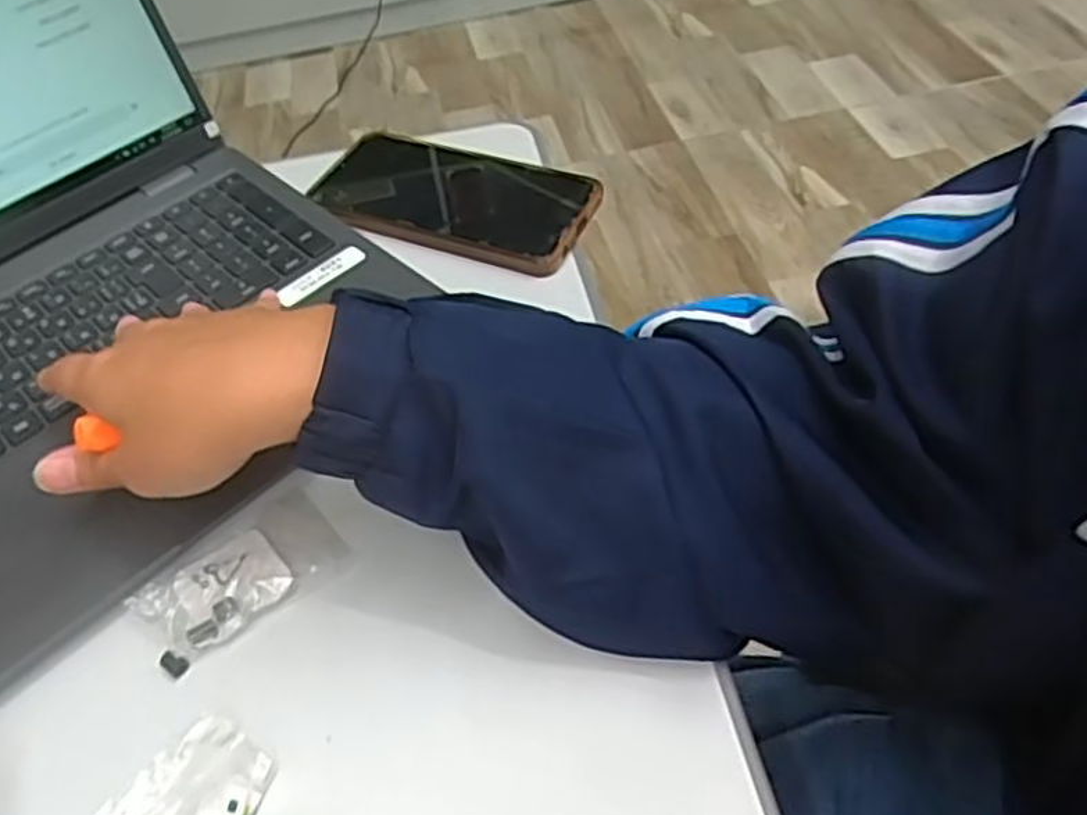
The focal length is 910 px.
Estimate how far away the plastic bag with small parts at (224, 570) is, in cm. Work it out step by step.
Endpoints: (155, 631), (323, 513)
True span ≈ 8.0 cm
Span in the image = √((323 - 155)² + (631 - 513)²) = 205 px
Depth = focal length × true span / span in the image = 910 × 8.0 / 205 = 35.5 cm
